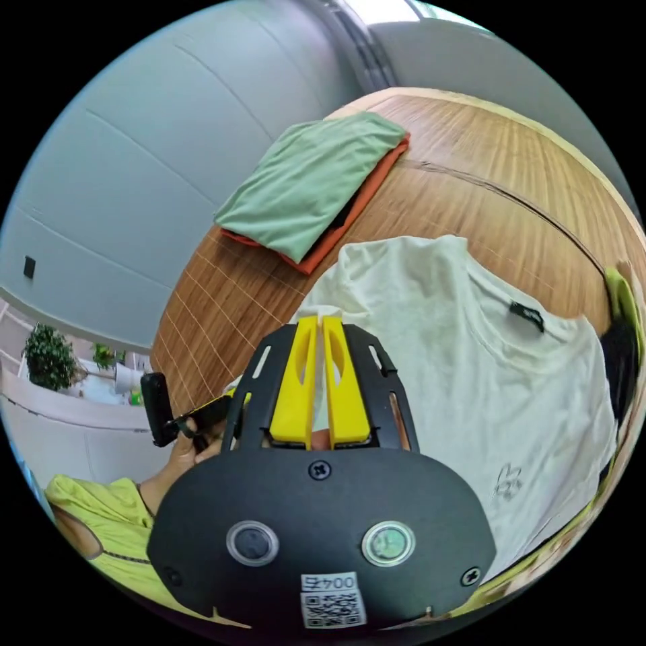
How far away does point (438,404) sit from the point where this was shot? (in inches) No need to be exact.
Approx. 6 inches.
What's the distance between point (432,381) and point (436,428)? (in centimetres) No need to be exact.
Approx. 5 centimetres.
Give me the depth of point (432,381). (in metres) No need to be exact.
Approx. 0.17 metres.
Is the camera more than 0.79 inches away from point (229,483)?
Yes.
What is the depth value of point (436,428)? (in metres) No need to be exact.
Approx. 0.16 metres.
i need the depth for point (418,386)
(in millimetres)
Approx. 177 millimetres.
